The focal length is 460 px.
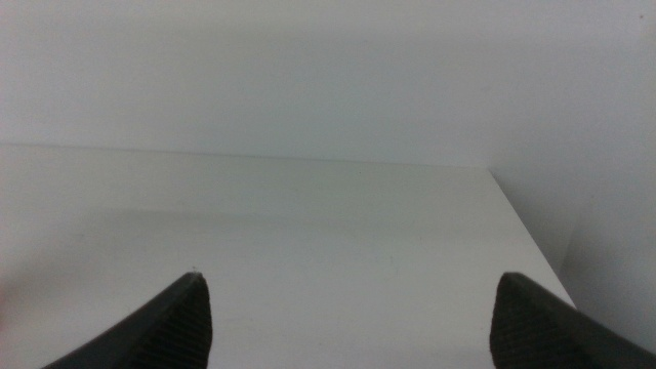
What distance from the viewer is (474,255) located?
455 mm

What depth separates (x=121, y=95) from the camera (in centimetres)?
60.5

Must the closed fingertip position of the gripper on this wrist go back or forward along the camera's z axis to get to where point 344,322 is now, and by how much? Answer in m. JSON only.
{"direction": "forward", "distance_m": 0.246}

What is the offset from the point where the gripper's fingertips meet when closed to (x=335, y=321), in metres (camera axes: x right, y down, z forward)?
(-0.001, 0.077, 0.246)

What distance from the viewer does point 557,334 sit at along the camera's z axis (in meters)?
0.090

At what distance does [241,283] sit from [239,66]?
298mm

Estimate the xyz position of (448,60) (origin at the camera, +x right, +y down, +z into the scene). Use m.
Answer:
(0.150, -0.153, 0.580)

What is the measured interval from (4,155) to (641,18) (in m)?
0.775

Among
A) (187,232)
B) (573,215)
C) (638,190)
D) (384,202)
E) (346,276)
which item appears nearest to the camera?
(346,276)

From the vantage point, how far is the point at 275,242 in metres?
0.450

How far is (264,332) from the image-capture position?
34.9cm

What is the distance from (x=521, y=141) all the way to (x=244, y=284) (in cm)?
42.9

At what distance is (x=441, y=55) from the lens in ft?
1.890

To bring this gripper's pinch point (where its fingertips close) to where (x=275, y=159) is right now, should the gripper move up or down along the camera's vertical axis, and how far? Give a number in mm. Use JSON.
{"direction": "up", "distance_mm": 63}

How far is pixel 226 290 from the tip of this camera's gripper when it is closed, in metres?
0.289

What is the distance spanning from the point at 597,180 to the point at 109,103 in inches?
26.27

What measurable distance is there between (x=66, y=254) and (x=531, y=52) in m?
0.555

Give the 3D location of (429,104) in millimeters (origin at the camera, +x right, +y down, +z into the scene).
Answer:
(133, -104, 605)

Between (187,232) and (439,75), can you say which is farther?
(439,75)

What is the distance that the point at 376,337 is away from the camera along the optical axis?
0.353m

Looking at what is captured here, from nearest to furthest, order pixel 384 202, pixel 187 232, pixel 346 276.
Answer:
pixel 346 276
pixel 187 232
pixel 384 202

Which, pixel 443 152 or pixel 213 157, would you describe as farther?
pixel 443 152

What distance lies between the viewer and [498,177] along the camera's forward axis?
0.654m

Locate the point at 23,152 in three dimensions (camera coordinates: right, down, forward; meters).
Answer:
(-0.369, -0.038, 0.564)

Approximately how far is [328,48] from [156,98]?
23.3 centimetres

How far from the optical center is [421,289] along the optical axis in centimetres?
40.5
